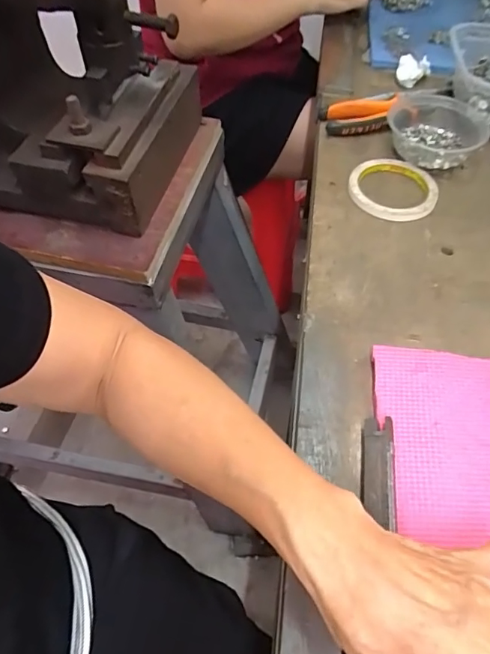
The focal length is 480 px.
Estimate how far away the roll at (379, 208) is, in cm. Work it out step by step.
Endpoints: (348, 190), (438, 190)
True size ~ 10.1 cm
Size in pixels = 438 - 348 = 90 px
Distance from the camera = focal length * true size / size in pixels = 480 * 10.1 / 90 = 53.9 cm
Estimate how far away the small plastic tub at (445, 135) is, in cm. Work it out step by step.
Endpoints: (389, 126), (489, 126)
True size ~ 12.4 cm
Size in pixels = 489 - 389 = 100 px
Distance from the camera = focal length * true size / size in pixels = 480 * 12.4 / 100 = 59.5 cm
